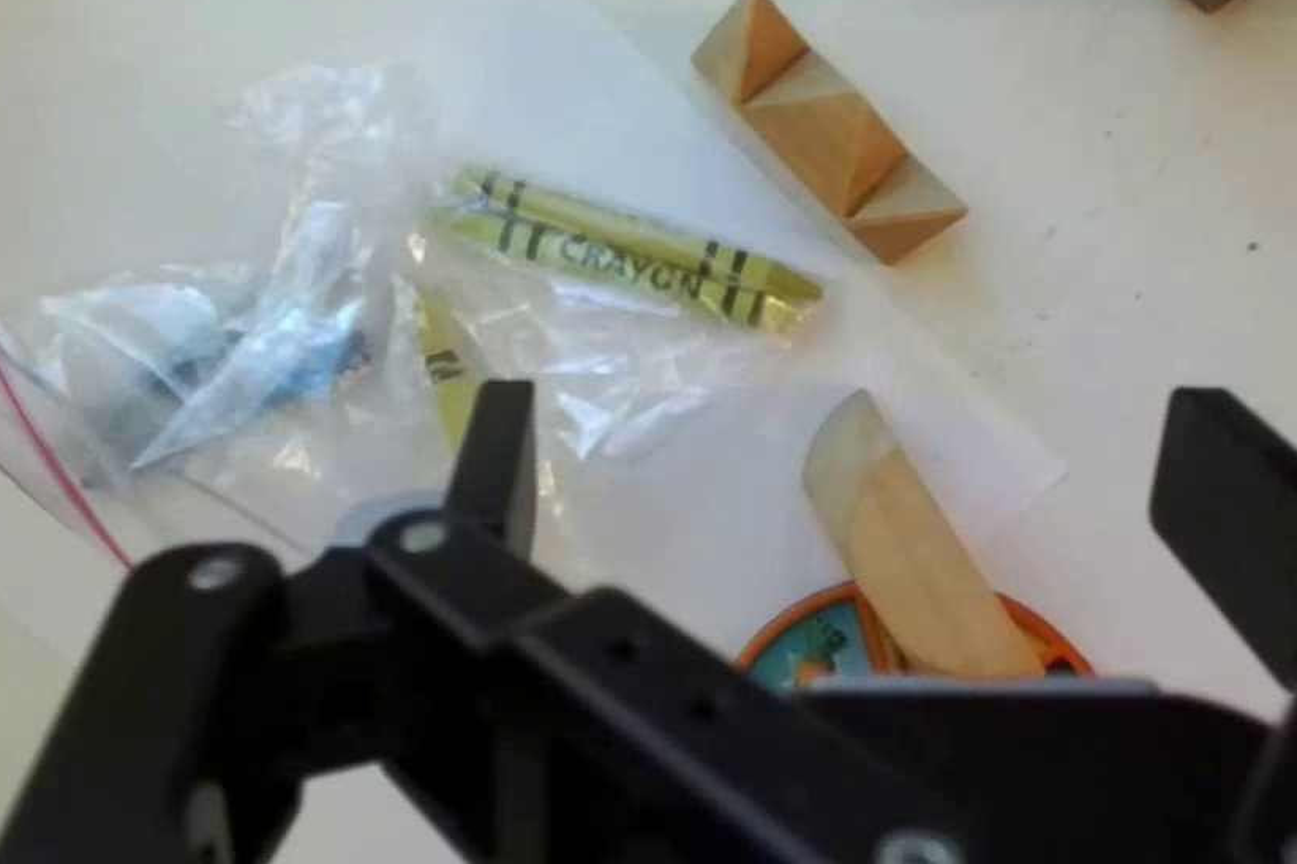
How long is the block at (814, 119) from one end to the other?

approximately 0.031 m

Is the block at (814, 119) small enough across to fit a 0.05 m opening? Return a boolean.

true

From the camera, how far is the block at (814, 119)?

approximately 0.236 m

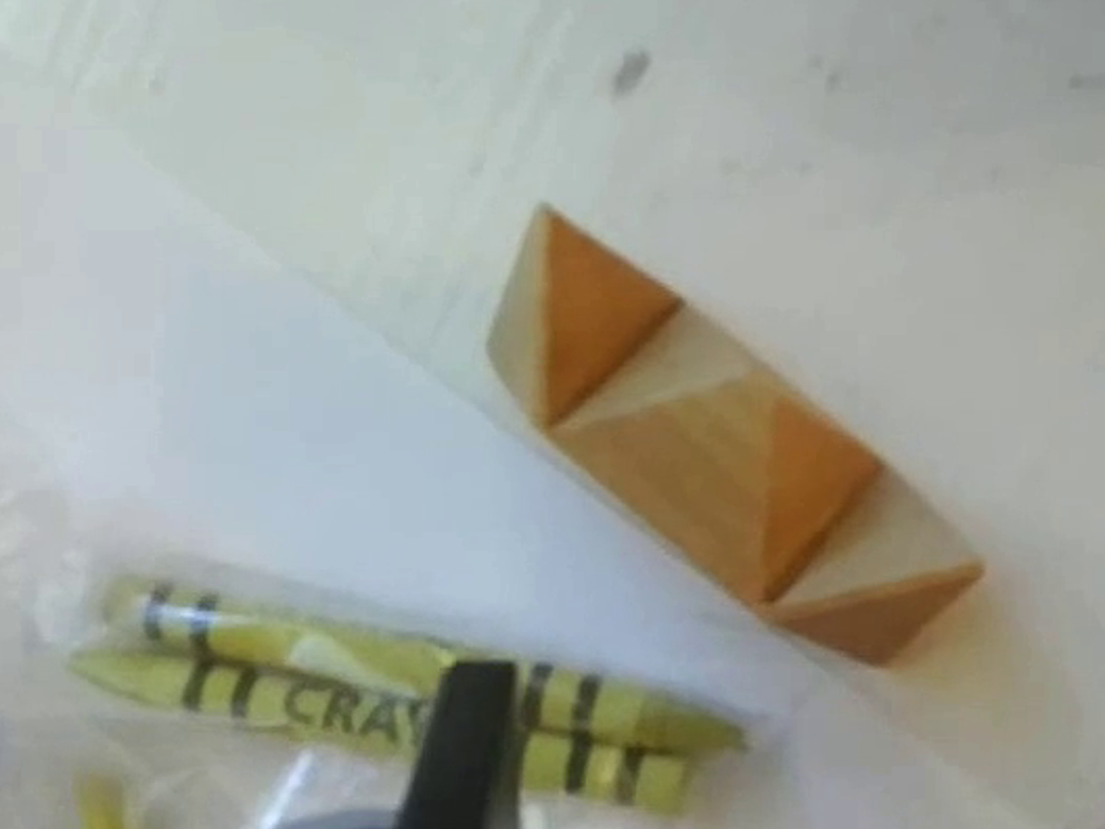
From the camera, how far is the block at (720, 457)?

approximately 0.171 m

